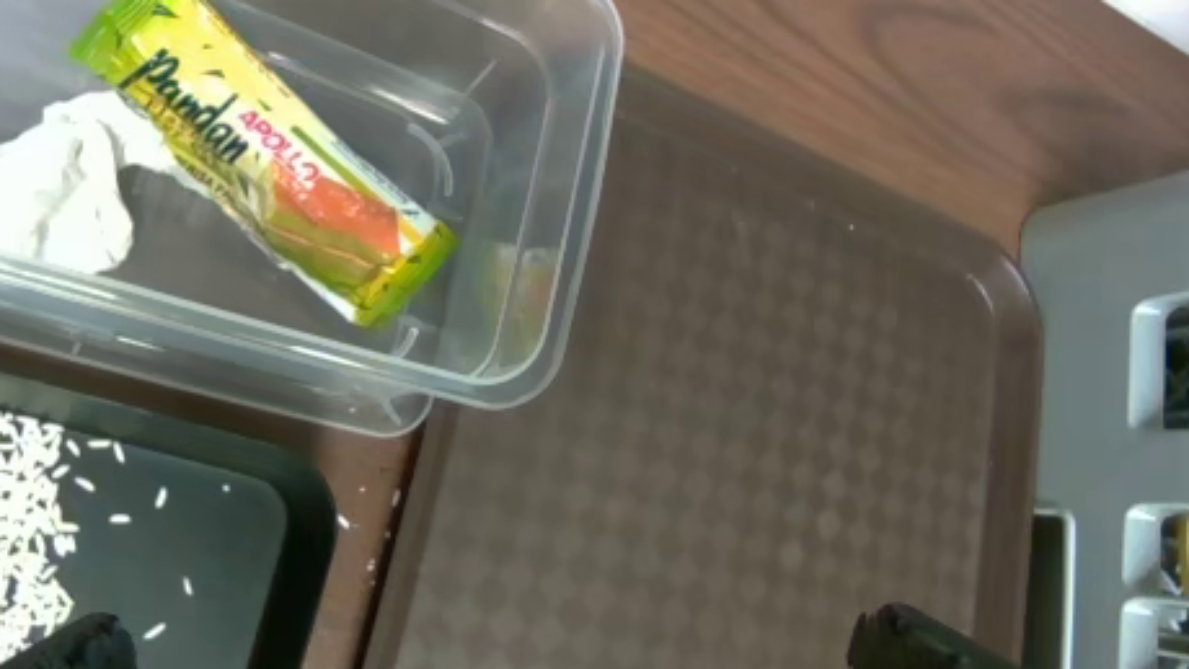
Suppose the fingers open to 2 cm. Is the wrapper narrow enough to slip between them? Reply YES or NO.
NO
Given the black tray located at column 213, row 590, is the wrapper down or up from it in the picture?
up
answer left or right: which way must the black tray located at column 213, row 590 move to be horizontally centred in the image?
right
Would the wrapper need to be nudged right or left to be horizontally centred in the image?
right
